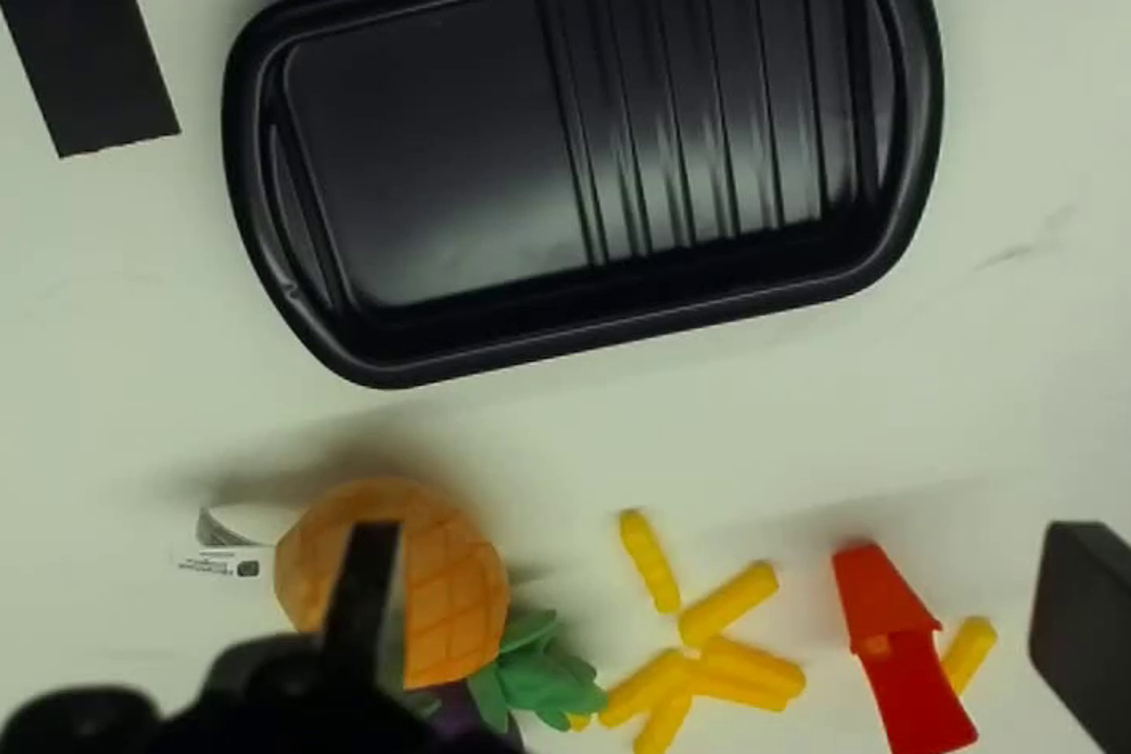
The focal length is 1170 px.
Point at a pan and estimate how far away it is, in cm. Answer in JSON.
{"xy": [440, 142], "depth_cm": 44.7}
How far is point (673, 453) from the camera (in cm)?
51.7
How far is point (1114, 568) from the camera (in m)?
0.140
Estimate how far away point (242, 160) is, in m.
0.426
